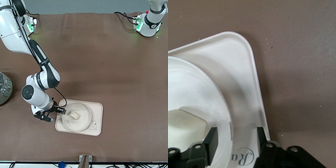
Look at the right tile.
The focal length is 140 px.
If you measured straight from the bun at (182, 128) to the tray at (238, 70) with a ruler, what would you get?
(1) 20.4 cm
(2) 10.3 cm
(2) 10.3 cm
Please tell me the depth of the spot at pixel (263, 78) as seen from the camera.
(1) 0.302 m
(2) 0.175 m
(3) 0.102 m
(2) 0.175 m
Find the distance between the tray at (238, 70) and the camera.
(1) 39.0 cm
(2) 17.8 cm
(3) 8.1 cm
(2) 17.8 cm
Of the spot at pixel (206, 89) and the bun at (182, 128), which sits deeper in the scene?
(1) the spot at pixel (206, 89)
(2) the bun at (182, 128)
(1) the spot at pixel (206, 89)
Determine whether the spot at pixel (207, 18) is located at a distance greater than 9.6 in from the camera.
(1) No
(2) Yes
(1) No
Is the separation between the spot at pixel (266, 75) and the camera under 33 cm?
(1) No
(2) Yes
(2) Yes
